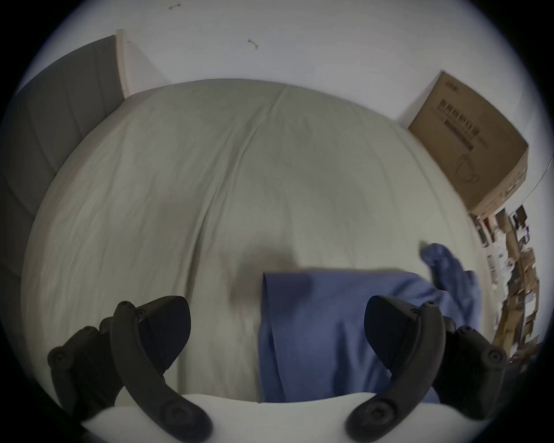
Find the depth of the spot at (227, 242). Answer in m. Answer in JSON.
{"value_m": 0.152}
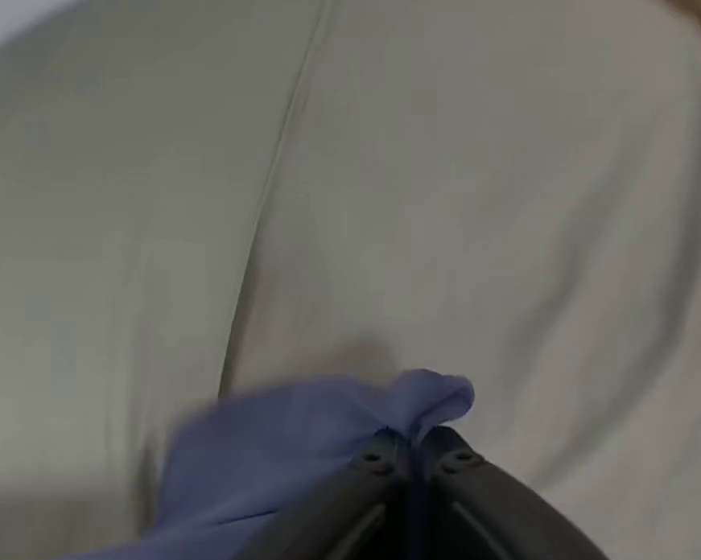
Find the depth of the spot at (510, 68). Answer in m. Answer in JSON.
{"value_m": 0.288}
